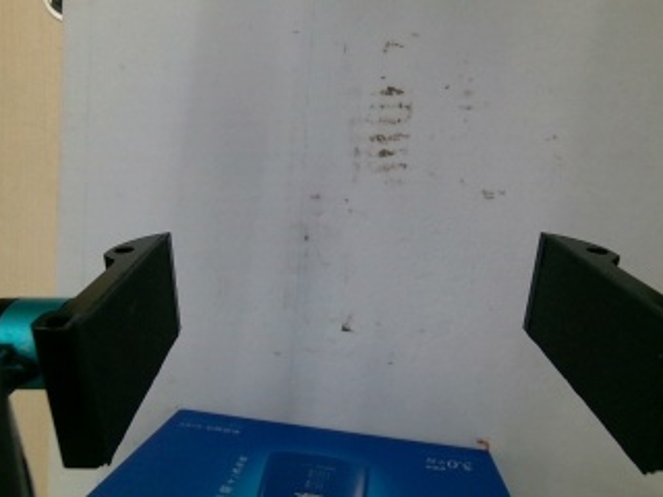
> At what distance from the camera does the stained mat at (392, 208) appear in millimeters? Reply in plain English. If it isn't there, say "null".
The stained mat at (392, 208) sits 337 mm from the camera.
> Point (378, 148) — depth in millimeters? Reply in plain English.
The estimated depth of point (378, 148) from the camera is 335 mm.
> Check which of point (65, 85) and point (630, 429) is farther from the camera. Reply in plain English.
Out of point (65, 85) and point (630, 429), the one further from the camera is point (65, 85).
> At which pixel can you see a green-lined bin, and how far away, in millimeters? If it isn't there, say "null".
null
